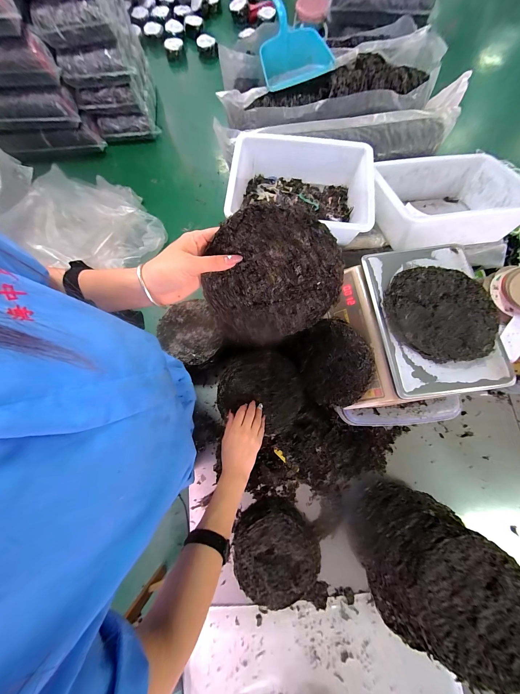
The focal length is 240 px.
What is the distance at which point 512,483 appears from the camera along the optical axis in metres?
0.670

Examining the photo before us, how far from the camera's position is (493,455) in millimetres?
684

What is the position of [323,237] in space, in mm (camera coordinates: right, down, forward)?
(78, -135, 291)

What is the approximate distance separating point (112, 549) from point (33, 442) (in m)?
0.121

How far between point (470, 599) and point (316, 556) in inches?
12.31

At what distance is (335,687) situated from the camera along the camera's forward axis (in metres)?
0.565

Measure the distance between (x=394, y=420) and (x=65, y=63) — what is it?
95.97 inches

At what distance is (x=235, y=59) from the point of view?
0.788 meters

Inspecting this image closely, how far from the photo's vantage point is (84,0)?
3.849 ft

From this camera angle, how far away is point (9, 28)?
3.854 ft

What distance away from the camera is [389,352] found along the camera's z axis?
47.6 cm

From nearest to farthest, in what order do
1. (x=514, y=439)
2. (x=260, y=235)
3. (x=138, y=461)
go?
(x=138, y=461) → (x=260, y=235) → (x=514, y=439)

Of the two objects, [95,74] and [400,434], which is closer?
[400,434]

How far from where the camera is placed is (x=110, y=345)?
242 mm

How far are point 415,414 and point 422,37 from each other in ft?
3.979

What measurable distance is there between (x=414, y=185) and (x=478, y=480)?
0.863 meters

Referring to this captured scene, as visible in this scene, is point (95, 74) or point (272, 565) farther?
point (95, 74)

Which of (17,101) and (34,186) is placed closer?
(34,186)

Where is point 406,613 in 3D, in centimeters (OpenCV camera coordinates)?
(26.1, 47.4, 42.1)

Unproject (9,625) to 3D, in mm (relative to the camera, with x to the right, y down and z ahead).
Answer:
(-150, 167, 141)

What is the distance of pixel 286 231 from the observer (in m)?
0.285

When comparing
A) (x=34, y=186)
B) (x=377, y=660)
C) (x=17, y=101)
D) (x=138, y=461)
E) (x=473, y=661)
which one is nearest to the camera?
(x=138, y=461)

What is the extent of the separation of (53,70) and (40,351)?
6.923 ft
